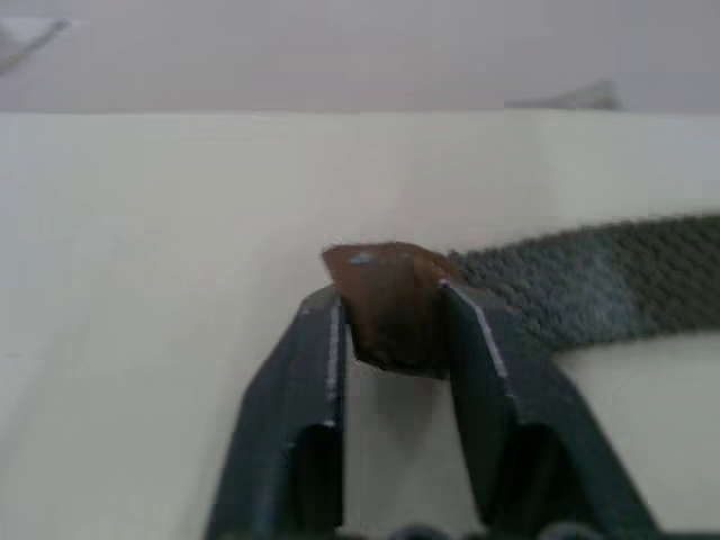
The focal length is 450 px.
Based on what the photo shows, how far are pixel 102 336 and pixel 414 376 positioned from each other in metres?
0.080

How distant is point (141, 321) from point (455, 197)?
9.4 cm

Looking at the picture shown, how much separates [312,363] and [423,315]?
1.26 inches

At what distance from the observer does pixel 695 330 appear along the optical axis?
0.102 metres

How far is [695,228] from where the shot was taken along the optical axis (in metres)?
0.116

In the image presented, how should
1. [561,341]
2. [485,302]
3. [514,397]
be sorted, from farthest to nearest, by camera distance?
[561,341] → [485,302] → [514,397]

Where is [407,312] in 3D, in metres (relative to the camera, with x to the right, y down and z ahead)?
(0.010, 0.010, 0.093)

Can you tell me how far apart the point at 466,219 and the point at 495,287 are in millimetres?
25

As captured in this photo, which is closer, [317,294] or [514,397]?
[514,397]

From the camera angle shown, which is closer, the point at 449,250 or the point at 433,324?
the point at 433,324

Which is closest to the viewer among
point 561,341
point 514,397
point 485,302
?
point 514,397

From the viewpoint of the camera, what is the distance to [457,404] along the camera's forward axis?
0.084 m

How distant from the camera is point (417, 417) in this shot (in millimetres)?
95

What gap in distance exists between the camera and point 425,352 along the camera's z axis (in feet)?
0.305

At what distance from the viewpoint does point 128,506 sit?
8.8cm

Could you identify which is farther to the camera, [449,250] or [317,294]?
[449,250]

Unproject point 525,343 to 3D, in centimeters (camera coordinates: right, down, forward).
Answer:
(2.7, 1.3, 7.0)

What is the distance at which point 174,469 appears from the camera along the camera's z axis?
0.092m

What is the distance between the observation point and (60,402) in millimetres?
104

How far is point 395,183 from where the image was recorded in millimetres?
139

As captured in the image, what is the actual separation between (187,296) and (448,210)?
0.253 feet

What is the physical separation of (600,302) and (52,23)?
298mm

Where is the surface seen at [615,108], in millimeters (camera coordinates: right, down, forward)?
(90, -54, 154)
